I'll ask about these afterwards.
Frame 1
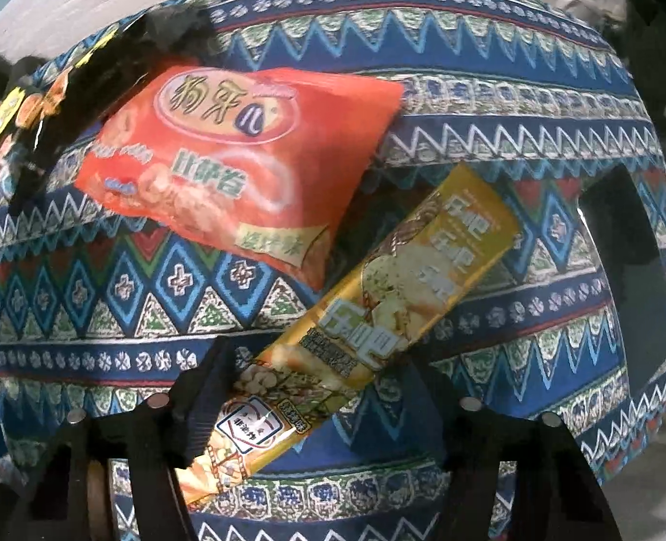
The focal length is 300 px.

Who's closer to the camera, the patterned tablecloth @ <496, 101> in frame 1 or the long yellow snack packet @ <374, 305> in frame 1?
long yellow snack packet
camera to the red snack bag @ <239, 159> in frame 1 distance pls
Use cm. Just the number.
11.1
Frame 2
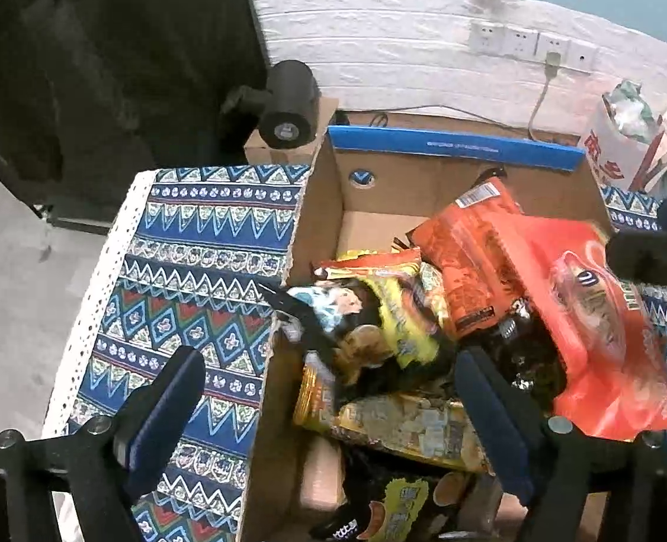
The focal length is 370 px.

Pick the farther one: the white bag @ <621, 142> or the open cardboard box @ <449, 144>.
white bag
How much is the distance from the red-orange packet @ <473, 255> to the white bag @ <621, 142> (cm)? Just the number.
69.9
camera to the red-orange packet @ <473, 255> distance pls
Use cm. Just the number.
21.6
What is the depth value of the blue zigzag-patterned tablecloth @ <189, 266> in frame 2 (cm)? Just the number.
34.7
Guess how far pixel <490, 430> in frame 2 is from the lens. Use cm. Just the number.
7.9
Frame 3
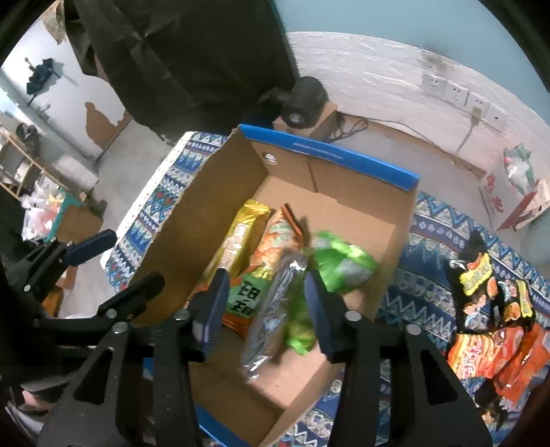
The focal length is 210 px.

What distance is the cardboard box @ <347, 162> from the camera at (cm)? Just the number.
19.3
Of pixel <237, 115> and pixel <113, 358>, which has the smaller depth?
pixel <113, 358>
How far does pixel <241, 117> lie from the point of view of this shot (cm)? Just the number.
70.5
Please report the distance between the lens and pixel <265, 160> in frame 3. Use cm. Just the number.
29.1
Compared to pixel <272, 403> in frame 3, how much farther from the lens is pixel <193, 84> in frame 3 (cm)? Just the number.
30.5
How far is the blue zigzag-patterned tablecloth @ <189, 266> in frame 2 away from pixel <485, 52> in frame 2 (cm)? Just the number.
77.4
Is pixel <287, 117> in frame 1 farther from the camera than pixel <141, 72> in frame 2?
No
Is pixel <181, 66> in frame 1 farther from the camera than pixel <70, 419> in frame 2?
No
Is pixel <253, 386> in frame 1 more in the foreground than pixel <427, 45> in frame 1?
Yes
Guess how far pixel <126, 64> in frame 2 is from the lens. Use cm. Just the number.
39.3
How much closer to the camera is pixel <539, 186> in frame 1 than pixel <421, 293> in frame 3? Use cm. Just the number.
5.0
